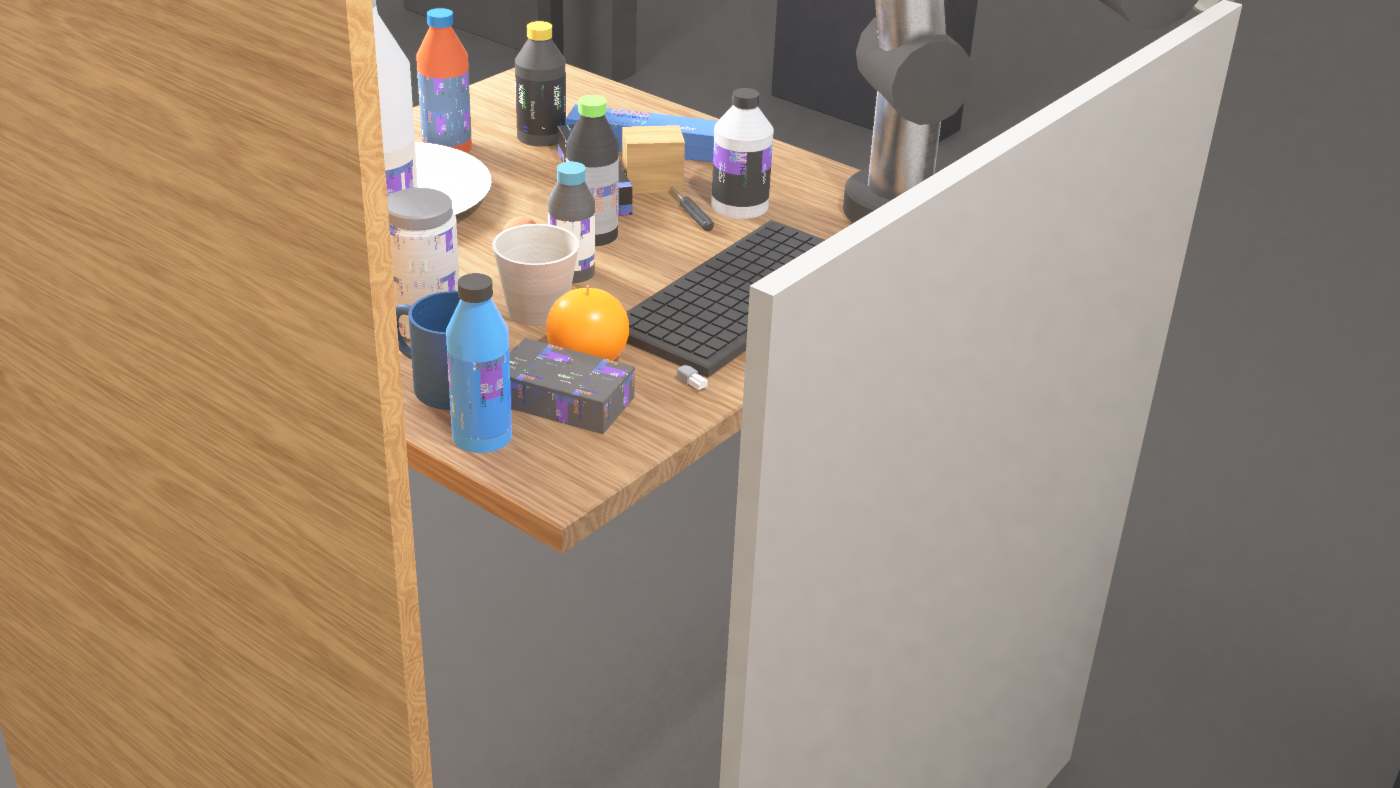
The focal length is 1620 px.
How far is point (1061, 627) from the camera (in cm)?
194.6
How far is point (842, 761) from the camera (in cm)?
153.8
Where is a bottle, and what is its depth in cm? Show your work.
Location: (540, 88)
Edges: (540, 22), (540, 146)
Size in pixels = 146 - 22 = 124 px
Actual size ≈ 15.3 cm
Distance = focal length * actual size / size in pixels = 1620 * 15.3 / 124 = 199.9 cm
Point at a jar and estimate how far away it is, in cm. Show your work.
Location: (422, 246)
Edges: (420, 188), (428, 294)
Size in pixels = sqrt((428 - 420)^2 + (294 - 188)^2) = 106 px
Actual size ≈ 10.4 cm
Distance = focal length * actual size / size in pixels = 1620 * 10.4 / 106 = 158.9 cm
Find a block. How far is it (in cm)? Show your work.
Location: (653, 158)
Edges: (652, 126), (654, 192)
Size in pixels = sqrt((654 - 652)^2 + (192 - 126)^2) = 66 px
Actual size ≈ 7.7 cm
Distance = focal length * actual size / size in pixels = 1620 * 7.7 / 66 = 189.0 cm
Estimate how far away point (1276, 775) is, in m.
2.204
